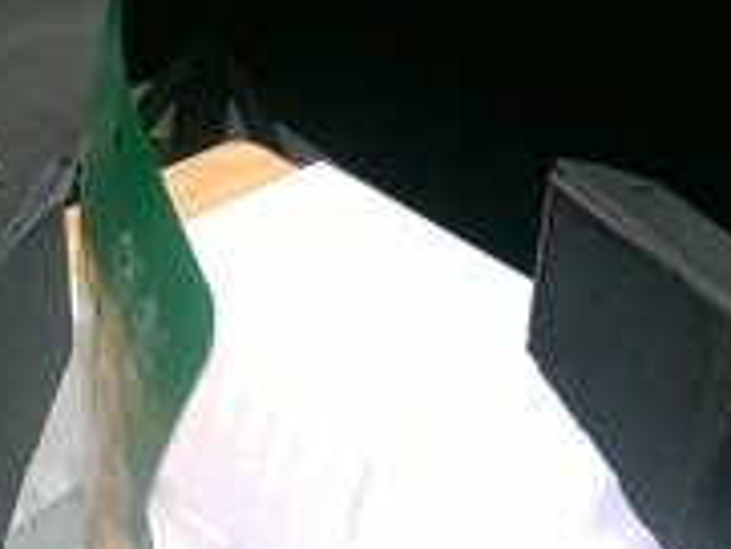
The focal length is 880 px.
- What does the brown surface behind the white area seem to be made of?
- Wood or a wood-look material
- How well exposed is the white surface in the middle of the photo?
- It is overexposed, so most of its detail is washed out.
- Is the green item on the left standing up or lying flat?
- It appears to be upright between the gripper's jaws.
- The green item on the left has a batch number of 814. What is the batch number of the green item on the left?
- 814
- What's the z-distance of the packet seen at [131, 292] from the camera (metres)?
- Approx. 0.18 meters.
- Is point [442, 333] nearer to the camera than point [712, 171], or the other way round?
- Point [442, 333].
- Which is nearer to the camera, would you say: point [490, 111] or point [353, 482]?
- Point [353, 482].
- Is point [304, 195] more than 0.3 meters from where the picture was taken? Write 1 for yes and 0 for no.
- 1
